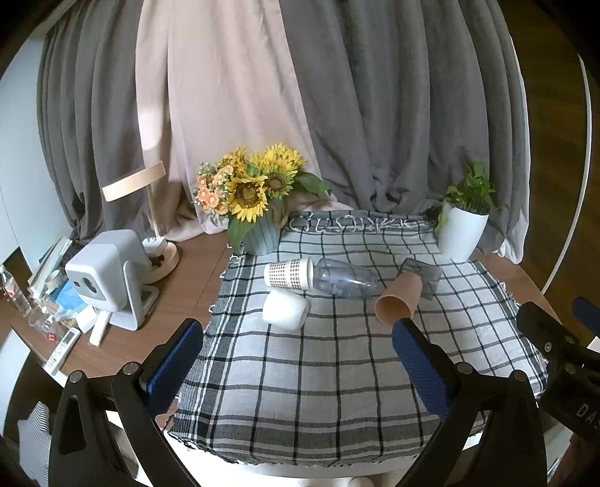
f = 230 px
Suppose a gust pushed the white potted plant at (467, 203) rightward in the camera's view. Would that bring it nearer to the white cup at (284, 308) side to side?
Options: yes | no
no
Starting a slow downward pan at the top of the picture, which would a viewer see before the other: the white potted plant or the white cup at (284, 308)?
Options: the white potted plant | the white cup
the white potted plant
Assuming they are the same real size, which would fill more of this camera's frame, the white potted plant or the white projector?
Options: the white potted plant | the white projector
the white projector
Using top-left origin pixel coordinates, which of the white potted plant or the white cup at (284, 308) has the minimum vertical coordinate?
Options: the white potted plant | the white cup
the white potted plant
From the camera's view, which side of the patterned paper cup at (288, 274) should you push, right or left, to slide it away from the white potted plant?
Options: left | right
right
If a robot told to pick up whichever of the tan cup at (405, 300) or the white cup at (284, 308) is on the left grabbed the wrong one, which did it grab?
Options: the tan cup | the white cup
the tan cup
